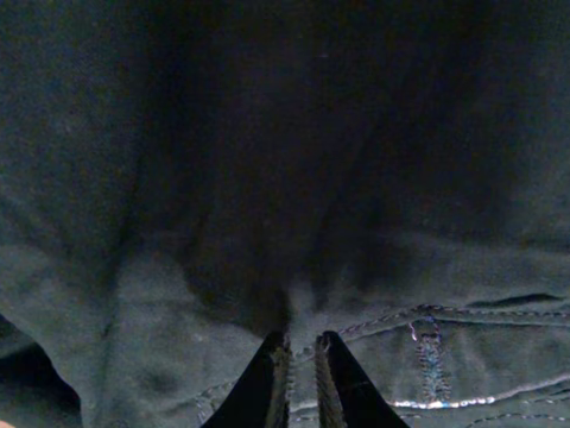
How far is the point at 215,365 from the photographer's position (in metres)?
0.105

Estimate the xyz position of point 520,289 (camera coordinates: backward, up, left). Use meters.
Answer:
(-0.091, -0.018, -0.058)

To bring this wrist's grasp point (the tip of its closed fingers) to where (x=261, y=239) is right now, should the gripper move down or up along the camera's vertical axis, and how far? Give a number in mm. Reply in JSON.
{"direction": "up", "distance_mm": 28}

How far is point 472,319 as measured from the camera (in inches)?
3.84

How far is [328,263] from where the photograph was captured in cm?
9.1

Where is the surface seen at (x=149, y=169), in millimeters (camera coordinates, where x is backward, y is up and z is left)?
(-86, 10, 30)

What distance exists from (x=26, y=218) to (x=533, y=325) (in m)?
0.127

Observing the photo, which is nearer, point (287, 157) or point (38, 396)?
point (287, 157)

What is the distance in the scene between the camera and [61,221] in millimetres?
90

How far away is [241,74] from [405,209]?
0.046m

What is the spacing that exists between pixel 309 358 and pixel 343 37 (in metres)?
0.076

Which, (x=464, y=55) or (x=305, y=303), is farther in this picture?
(x=305, y=303)

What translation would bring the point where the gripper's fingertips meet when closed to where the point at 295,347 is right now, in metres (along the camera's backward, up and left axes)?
(-0.004, 0.000, 0.001)

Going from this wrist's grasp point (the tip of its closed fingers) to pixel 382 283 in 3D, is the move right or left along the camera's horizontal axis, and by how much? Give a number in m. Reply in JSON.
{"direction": "right", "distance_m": 0.020}

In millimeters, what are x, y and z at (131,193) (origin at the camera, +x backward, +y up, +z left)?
(-89, 5, 35)

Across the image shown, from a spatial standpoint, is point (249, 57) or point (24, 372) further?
point (24, 372)

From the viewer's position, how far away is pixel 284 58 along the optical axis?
70 mm

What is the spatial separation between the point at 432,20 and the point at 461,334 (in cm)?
7.6

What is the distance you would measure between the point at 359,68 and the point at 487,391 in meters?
0.092

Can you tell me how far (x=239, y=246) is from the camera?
9.1 centimetres

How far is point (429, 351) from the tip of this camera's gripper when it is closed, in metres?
0.035

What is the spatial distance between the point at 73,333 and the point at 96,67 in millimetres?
66

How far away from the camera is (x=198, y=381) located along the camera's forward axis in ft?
0.355

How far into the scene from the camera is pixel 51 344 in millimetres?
100

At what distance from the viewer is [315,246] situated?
0.296ft
